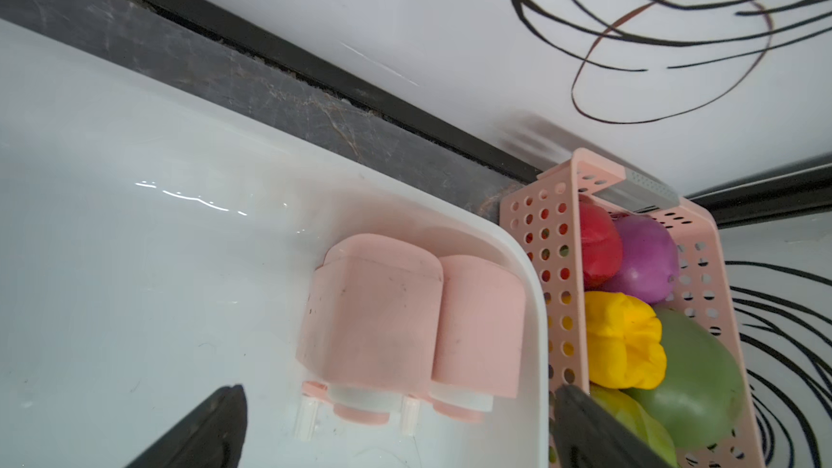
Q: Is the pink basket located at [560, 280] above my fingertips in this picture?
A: yes
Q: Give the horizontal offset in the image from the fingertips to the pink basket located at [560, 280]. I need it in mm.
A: right 108 mm
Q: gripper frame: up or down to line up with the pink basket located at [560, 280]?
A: down
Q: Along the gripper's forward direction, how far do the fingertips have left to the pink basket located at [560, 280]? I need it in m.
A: 0.115 m
